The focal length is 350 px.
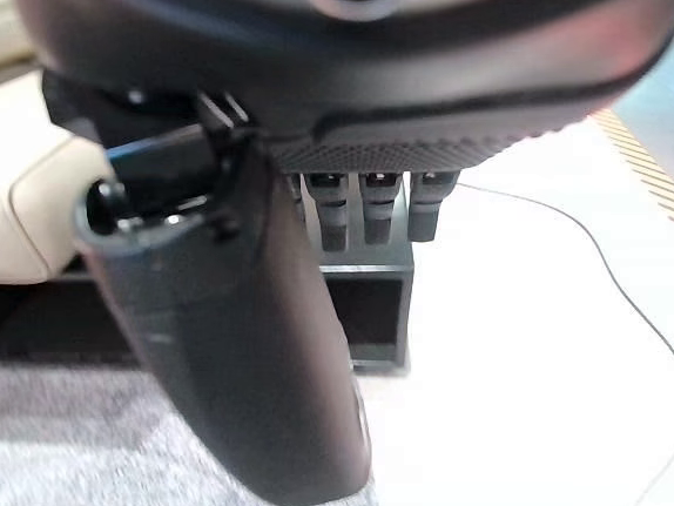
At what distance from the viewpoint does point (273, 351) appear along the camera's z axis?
0.07m

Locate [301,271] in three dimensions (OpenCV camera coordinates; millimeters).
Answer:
(-7, 4, 68)

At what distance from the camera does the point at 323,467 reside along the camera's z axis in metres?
0.09

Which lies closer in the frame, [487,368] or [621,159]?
[487,368]

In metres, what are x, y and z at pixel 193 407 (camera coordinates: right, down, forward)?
(-0.028, 0.030, 0.069)

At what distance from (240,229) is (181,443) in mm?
572

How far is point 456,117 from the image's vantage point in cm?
5.8

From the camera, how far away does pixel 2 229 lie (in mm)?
398

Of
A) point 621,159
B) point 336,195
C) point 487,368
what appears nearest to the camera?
point 336,195

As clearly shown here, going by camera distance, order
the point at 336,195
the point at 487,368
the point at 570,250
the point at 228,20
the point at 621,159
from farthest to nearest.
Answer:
the point at 621,159, the point at 570,250, the point at 487,368, the point at 336,195, the point at 228,20

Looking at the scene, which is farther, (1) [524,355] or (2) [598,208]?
(2) [598,208]

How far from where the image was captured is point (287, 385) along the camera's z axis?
0.07 m

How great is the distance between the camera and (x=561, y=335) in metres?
0.59

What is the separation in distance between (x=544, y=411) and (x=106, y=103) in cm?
59.6

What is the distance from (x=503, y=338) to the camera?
592 millimetres

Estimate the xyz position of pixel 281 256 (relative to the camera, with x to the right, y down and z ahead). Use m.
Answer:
(-0.010, 0.001, 0.062)

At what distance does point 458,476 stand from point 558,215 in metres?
0.69

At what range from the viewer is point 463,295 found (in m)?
0.69

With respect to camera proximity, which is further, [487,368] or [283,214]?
[487,368]

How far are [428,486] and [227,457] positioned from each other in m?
0.44

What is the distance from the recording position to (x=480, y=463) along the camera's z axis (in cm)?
43.8

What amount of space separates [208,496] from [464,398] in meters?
0.37

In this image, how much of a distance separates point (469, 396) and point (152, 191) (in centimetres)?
55.4
